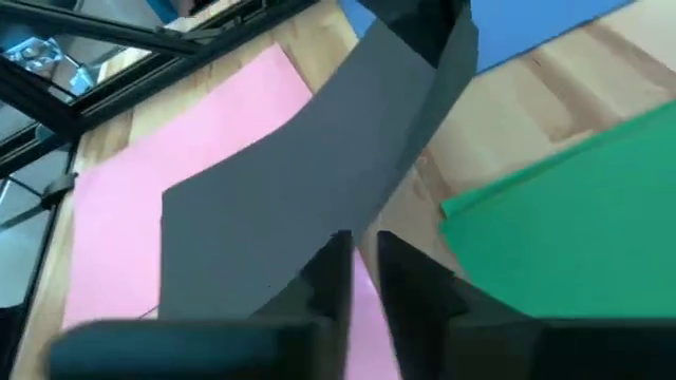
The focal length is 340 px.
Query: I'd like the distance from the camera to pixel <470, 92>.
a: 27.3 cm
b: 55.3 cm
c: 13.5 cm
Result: a
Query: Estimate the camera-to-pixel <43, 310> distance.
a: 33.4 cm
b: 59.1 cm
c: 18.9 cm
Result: a
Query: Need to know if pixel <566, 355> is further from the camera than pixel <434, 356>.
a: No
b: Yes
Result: a
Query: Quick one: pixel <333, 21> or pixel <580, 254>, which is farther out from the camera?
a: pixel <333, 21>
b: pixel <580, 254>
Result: a
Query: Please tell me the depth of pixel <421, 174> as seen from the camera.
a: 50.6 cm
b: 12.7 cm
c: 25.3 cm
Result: c
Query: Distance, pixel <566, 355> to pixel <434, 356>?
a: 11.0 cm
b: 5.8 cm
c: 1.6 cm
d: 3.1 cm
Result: d
